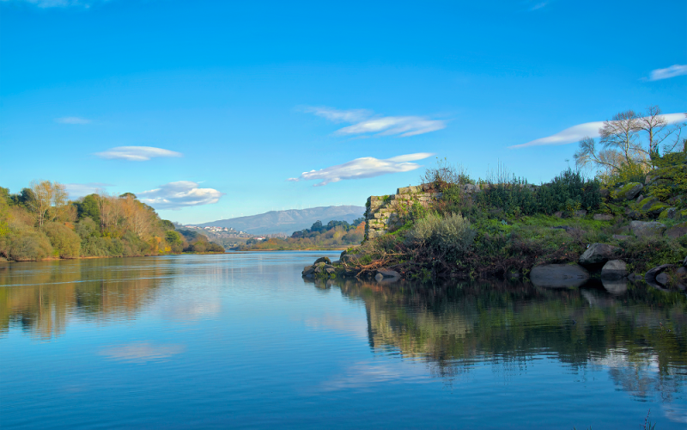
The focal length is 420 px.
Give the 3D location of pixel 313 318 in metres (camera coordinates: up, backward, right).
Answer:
(-2.06, -8.38, -0.59)

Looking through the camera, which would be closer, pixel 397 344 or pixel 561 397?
pixel 561 397

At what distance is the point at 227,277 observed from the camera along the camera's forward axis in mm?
21297

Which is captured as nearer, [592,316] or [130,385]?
[130,385]

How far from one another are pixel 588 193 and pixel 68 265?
4122cm

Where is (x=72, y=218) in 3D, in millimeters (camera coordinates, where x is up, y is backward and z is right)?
(-658, -71688, -46117)

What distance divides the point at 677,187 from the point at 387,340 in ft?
52.0

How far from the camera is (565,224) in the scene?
707 inches

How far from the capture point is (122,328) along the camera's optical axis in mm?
7730

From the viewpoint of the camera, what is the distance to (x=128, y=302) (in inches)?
454

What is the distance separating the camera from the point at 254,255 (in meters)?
66.4

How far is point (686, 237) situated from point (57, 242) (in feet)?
213

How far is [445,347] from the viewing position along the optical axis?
5.60 m

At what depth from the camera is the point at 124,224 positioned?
79875 mm

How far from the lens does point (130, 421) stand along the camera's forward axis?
11.6ft

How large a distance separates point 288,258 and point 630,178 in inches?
1494

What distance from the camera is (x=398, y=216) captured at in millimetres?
22031

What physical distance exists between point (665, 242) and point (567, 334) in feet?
31.5

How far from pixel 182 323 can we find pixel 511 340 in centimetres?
589

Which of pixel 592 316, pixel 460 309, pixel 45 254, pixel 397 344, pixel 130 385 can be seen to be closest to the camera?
pixel 130 385

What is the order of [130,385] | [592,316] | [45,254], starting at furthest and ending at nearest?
[45,254] → [592,316] → [130,385]

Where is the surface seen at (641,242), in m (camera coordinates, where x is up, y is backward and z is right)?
(-0.88, -13.30, 9.42)

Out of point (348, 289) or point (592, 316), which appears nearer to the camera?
point (592, 316)
